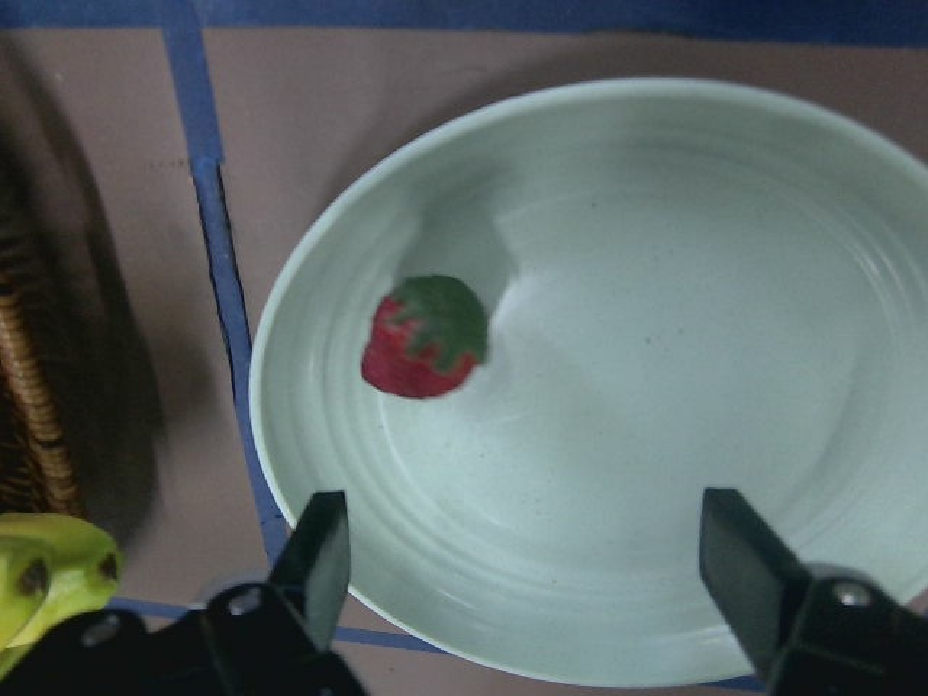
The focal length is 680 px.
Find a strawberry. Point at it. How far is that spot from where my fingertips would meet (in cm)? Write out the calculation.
Where the fingertips would meet: at (524, 510), depth ≈ 15.9 cm
Strawberry: at (427, 341), depth ≈ 17.1 cm
Forward = object depth - fingertip depth = 17.1 - 15.9 = 1.2 cm
Right of the fingertips ≈ -2.4 cm
Down from the fingertips ≈ -4.0 cm
Total distance = √(forward² + right² + down²) = √(1.2² + (-2.4)² + (-4.0)²) = 4.8 cm
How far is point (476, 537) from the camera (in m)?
0.228
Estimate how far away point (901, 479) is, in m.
0.186
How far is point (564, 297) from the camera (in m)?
0.177
